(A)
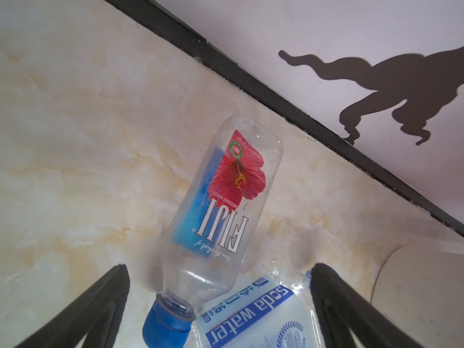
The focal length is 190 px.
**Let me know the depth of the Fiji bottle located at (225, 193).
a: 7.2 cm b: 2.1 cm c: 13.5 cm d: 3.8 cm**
c: 13.5 cm

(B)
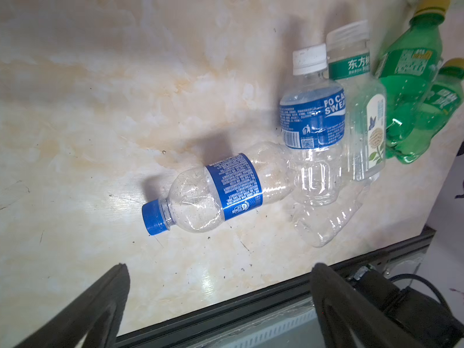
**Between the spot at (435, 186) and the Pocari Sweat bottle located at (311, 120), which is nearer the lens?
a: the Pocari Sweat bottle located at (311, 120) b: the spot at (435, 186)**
a: the Pocari Sweat bottle located at (311, 120)

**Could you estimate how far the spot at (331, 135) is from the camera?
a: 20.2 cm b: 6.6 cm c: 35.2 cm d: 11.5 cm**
a: 20.2 cm

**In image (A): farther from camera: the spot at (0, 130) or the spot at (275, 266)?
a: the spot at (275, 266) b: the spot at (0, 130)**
a: the spot at (275, 266)

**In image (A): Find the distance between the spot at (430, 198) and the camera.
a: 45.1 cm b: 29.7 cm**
a: 45.1 cm

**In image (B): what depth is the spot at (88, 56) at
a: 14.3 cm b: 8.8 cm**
a: 14.3 cm

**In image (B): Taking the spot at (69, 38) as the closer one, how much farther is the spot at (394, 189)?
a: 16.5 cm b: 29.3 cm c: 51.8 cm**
b: 29.3 cm

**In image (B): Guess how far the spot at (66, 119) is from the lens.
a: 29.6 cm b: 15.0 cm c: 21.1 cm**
b: 15.0 cm

